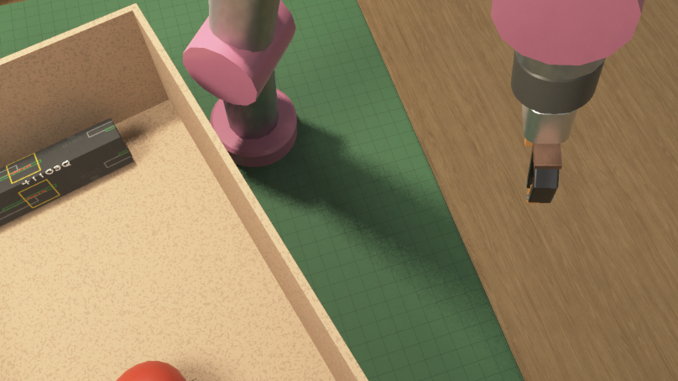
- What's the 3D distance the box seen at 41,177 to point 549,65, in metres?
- 0.552 m
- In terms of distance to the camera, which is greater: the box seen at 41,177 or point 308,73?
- point 308,73
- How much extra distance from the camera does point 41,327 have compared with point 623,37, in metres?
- 0.277 m
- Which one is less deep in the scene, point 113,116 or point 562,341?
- point 113,116
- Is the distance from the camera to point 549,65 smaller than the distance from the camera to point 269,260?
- yes
